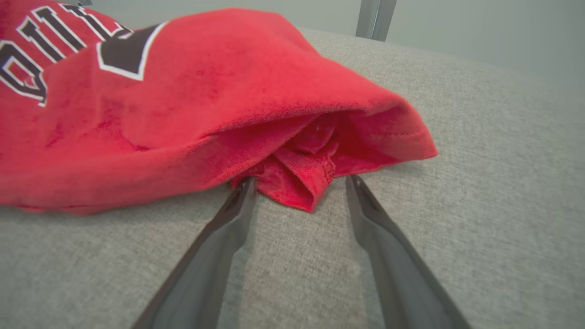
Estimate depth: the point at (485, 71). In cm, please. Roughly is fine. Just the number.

20

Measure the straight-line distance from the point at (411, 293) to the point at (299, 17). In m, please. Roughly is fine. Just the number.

0.63

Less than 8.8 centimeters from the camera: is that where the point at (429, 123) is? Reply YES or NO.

NO

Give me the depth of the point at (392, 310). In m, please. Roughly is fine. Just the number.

0.06

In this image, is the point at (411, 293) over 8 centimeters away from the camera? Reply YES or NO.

NO

